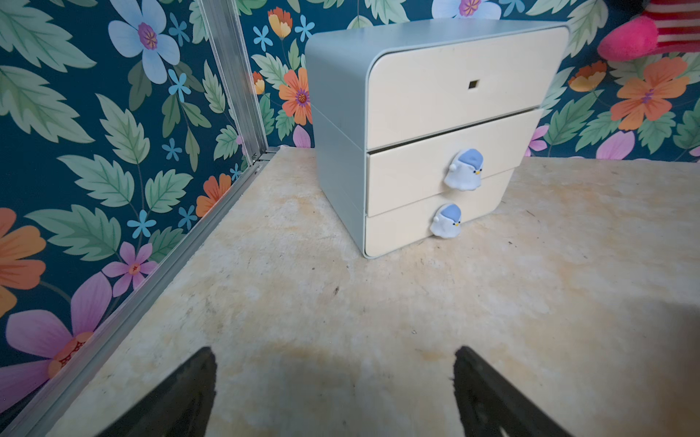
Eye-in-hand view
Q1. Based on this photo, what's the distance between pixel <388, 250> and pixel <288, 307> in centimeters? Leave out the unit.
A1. 10.4

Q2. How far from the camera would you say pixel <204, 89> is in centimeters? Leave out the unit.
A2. 36.7

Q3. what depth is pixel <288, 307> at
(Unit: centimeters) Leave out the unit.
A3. 21.0

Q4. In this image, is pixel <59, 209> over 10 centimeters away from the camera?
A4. Yes

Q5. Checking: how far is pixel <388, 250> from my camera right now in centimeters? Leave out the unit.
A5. 24.0

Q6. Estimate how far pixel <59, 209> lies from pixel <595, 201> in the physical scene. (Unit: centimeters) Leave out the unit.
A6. 56.1

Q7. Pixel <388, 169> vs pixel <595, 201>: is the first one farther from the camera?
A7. No

